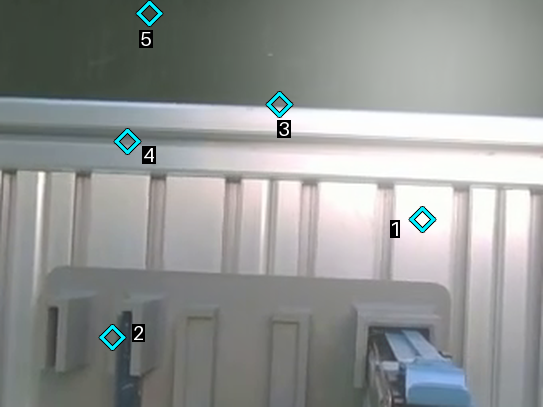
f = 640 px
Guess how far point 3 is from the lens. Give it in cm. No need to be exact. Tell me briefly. Roughly 117 centimeters.
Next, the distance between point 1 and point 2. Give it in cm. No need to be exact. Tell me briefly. 17 centimeters or so.
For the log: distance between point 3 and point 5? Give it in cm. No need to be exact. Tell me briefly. Roughly 29 centimeters in a straight line.
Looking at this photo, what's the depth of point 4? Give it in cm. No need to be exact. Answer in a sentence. The camera is 35 centimeters from point 4.
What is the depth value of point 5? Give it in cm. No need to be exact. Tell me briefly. Close to 122 centimeters.
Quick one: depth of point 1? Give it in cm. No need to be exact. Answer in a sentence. It's 32 centimeters away.
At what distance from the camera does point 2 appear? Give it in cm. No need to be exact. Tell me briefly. Somewhere near 33 centimeters.
